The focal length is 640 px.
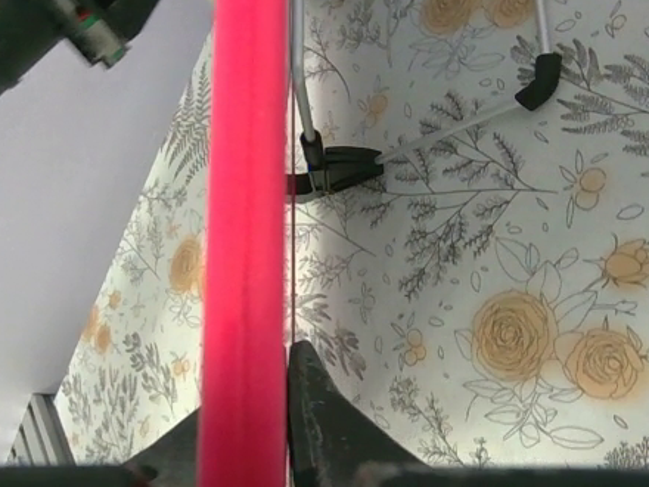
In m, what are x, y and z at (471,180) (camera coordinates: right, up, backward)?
(0.069, 0.029, -0.311)

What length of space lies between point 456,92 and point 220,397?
0.965ft

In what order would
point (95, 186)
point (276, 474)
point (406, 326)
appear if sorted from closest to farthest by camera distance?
point (276, 474) < point (406, 326) < point (95, 186)

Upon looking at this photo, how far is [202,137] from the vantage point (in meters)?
0.505

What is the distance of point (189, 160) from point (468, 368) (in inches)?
12.23

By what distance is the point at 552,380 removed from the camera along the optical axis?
10.25 inches

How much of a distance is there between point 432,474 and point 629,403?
235mm

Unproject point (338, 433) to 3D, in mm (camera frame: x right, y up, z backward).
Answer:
(2, -27, -88)

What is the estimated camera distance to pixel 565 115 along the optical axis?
0.284 m

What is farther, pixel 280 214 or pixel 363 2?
pixel 363 2

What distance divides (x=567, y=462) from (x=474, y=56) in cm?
19.5

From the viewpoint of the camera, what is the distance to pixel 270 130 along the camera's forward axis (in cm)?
7.1

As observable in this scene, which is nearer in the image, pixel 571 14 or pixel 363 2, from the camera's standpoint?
pixel 571 14

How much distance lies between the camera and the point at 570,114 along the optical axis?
0.926ft

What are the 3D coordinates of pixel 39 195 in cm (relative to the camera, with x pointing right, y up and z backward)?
(-26.1, 4.4, -56.7)

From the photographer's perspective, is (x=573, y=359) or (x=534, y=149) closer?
(x=573, y=359)

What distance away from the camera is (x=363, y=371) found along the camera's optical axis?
0.333 m

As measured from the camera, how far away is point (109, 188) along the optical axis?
1.962ft

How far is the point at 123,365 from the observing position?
1.720 ft

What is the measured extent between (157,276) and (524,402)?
33.2 cm

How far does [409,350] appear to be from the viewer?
1.031 ft

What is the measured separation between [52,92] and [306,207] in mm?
281

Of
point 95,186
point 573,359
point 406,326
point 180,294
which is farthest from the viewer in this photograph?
point 95,186
